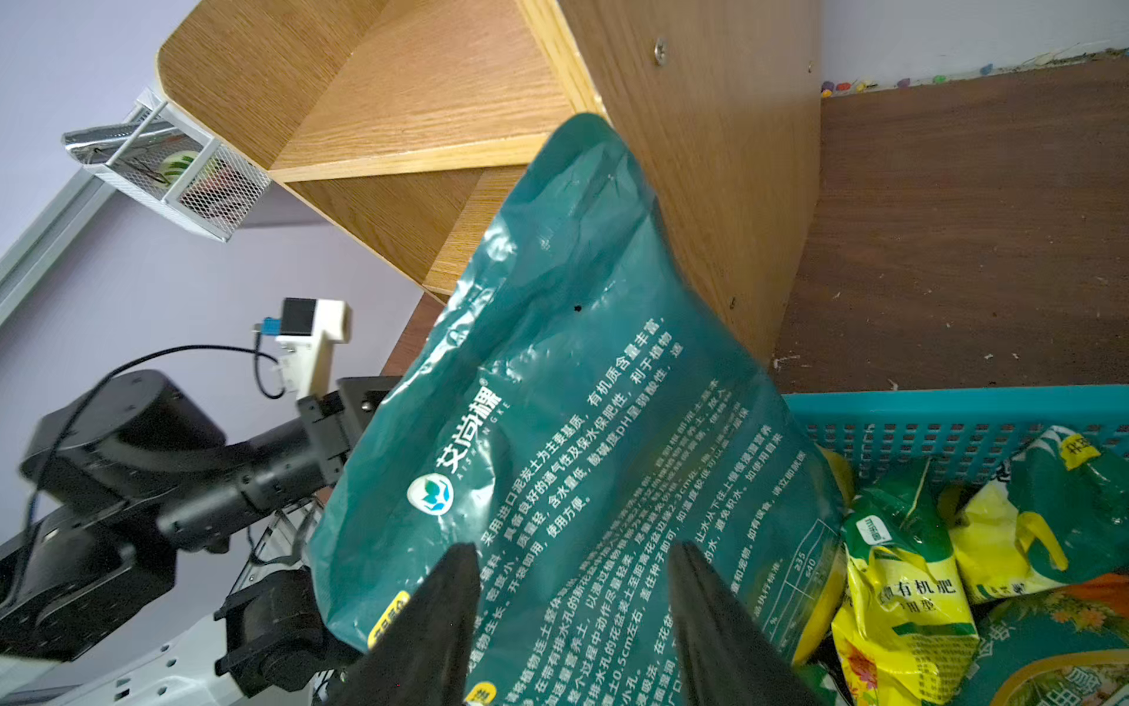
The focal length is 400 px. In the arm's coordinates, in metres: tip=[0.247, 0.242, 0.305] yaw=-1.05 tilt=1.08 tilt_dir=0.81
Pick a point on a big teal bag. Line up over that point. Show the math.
Big teal bag: at (582, 430)
Going straight down, the gripper lands at: (738, 594)
Error right in the picture ≈ -0.012 m
Error up in the picture ≈ 0.045 m
Picture right, in the arm's axes = (cos(yaw), sin(yaw)) = (cos(-1.05), sin(-1.05)) = (0.498, -0.867)
Picture up, in the arm's axes = (-sin(yaw), cos(yaw)) = (0.867, 0.498)
Move = error right × picture right + error up × picture up = -0.012 × (0.498, -0.867) + 0.045 × (0.867, 0.498) = (0.033, 0.033) m
New position = tip + move = (0.247, 0.242) + (0.033, 0.033) = (0.280, 0.275) m
Distance to move = √(0.033² + 0.033²) = 0.047 m
Lined up before moving (within 0.02 m)? 0.047 ≥ 0.02, so no
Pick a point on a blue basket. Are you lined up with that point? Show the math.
Blue basket: at (966, 428)
Going straight down, the gripper lands at: (738, 594)
Error right in the picture ≈ 0.153 m
Error up in the picture ≈ 0.077 m
Picture right, in the arm's axes = (cos(yaw), sin(yaw)) = (cos(-1.05), sin(-1.05)) = (0.498, -0.867)
Picture up, in the arm's axes = (-sin(yaw), cos(yaw)) = (0.867, 0.498)
Move = error right × picture right + error up × picture up = 0.153 × (0.498, -0.867) + 0.077 × (0.867, 0.498) = (0.143, -0.094) m
New position = tip + move = (0.247, 0.242) + (0.143, -0.094) = (0.390, 0.148) m
Distance to move = √(0.143² + (-0.094)²) = 0.171 m
Lined up (within 0.02 m)? 0.171 ≥ 0.02, so no
